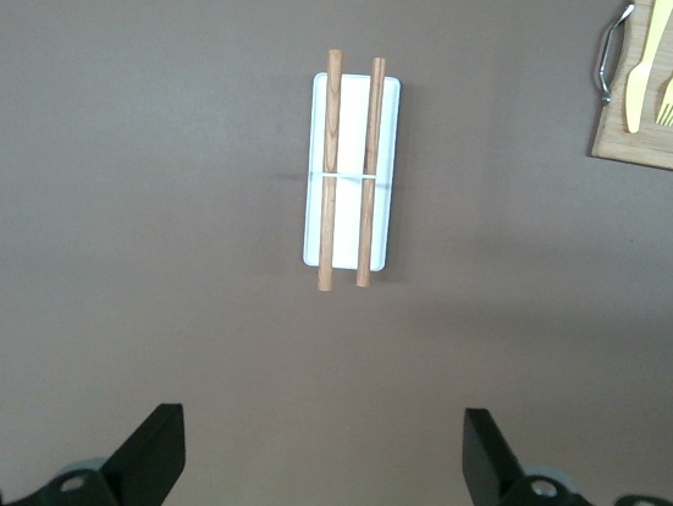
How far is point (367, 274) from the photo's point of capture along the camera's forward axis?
0.527 meters

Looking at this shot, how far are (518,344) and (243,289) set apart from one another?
37.3cm

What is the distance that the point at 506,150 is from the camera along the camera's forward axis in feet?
1.909

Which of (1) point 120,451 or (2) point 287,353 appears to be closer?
(1) point 120,451

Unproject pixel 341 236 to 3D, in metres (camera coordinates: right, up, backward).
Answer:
(0.006, 0.020, -0.565)

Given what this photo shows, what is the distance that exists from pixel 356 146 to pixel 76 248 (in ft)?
1.313

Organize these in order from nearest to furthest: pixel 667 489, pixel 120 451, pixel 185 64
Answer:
pixel 120 451, pixel 185 64, pixel 667 489

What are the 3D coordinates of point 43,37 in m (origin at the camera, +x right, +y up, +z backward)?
(-0.365, 0.269, -0.601)

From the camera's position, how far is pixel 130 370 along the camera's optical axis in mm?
666

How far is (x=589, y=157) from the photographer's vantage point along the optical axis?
1.887 feet

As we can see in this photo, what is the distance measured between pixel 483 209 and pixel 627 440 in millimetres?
380

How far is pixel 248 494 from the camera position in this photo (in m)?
0.685

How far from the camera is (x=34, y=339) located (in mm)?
669

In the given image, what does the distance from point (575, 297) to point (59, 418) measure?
73.6cm

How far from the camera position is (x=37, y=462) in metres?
0.700

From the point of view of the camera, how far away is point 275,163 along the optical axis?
60.6cm

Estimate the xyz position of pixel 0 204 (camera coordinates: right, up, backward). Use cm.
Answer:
(-44.5, 6.4, -64.1)

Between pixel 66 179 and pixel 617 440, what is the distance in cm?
81.9

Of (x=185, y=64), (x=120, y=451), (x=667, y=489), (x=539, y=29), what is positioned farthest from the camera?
(x=667, y=489)

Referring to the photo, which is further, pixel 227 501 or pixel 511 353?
pixel 227 501

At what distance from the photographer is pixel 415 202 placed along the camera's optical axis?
0.600 metres

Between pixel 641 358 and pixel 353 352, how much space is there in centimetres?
38.4

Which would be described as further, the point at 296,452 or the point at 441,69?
the point at 296,452
